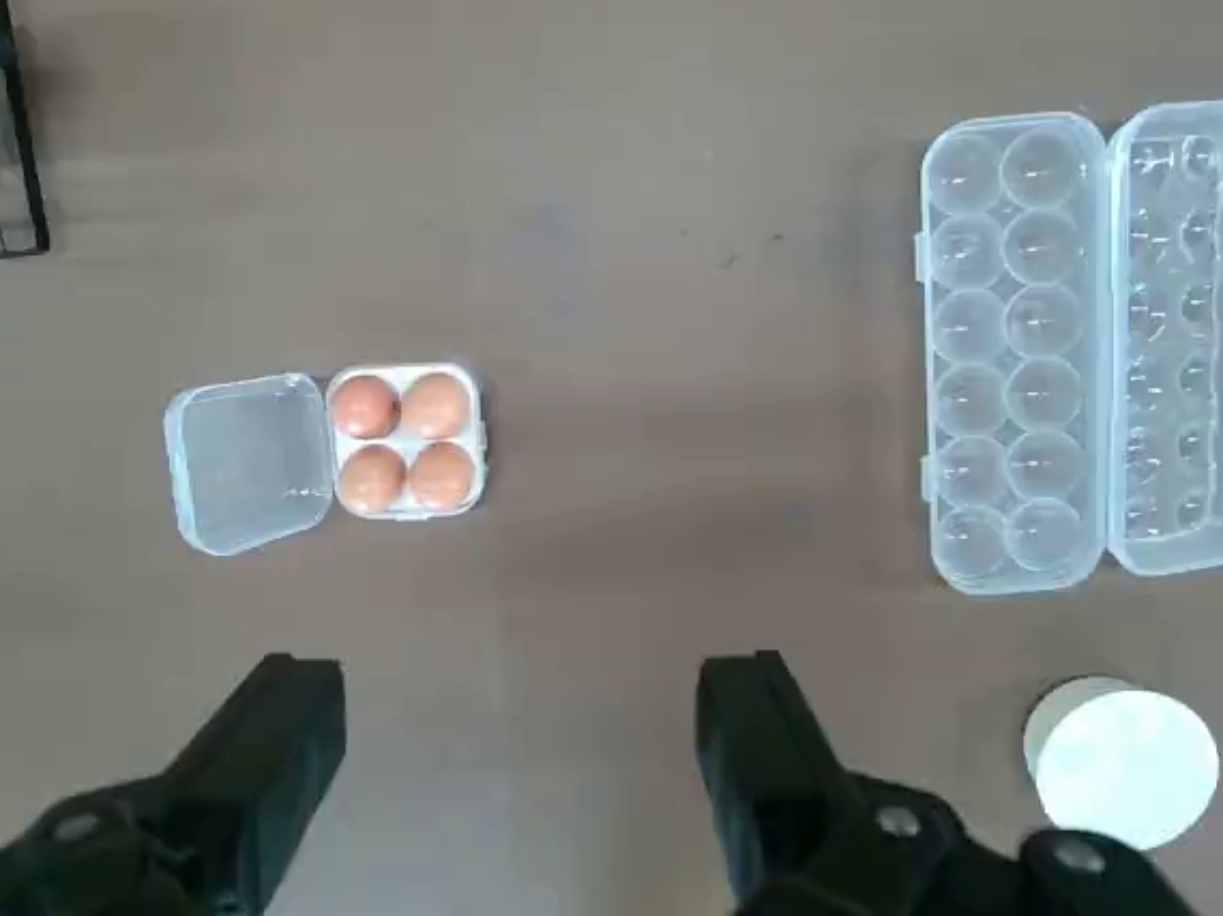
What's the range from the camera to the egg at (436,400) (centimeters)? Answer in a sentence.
The range from the camera to the egg at (436,400) is 53.7 cm.
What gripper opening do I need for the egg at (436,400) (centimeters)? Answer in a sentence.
To fit around the egg at (436,400), the fingers should spread 4.4 cm.
